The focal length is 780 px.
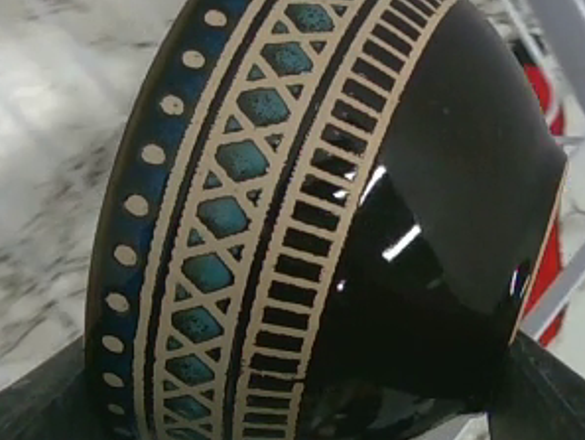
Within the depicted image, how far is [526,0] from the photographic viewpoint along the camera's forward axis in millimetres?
391

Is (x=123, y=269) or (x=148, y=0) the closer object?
(x=123, y=269)

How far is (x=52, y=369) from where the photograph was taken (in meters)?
0.123

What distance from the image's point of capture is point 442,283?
11.3 centimetres

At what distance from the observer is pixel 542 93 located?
380mm

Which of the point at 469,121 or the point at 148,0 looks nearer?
the point at 469,121

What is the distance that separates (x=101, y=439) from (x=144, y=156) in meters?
0.052

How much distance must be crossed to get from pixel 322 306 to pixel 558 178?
0.053m

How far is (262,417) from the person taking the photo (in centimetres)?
11.5

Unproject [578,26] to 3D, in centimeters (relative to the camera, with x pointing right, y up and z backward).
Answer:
(14.9, 10.0, -39.7)

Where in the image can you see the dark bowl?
[335, 221]

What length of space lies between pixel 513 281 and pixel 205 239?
51mm

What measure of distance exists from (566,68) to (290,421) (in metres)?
0.340

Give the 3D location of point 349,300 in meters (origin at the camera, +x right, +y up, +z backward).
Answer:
(0.008, -0.011, -0.108)

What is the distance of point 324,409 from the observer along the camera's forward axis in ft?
0.378

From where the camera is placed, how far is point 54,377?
11.9 cm

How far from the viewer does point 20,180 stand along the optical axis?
286 millimetres

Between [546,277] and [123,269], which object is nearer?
[123,269]
